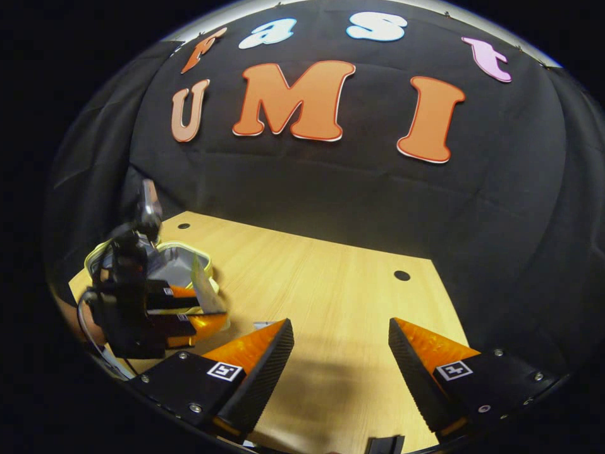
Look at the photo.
How far is the suitcase at 201,255 from me, looking through this camera? Give it in centimetres. Number only.
48.5
Which is further off, pixel 432,179 or pixel 247,311?
pixel 432,179
From the viewpoint of this shot, is pixel 475,110 under 10 cm away? Yes or no?
No.
Given pixel 208,239 and pixel 365,152, return the one closer to the camera.
pixel 365,152
What's the distance from my viewpoint to pixel 310,271? Give it in centimetres. Number only.
55.8
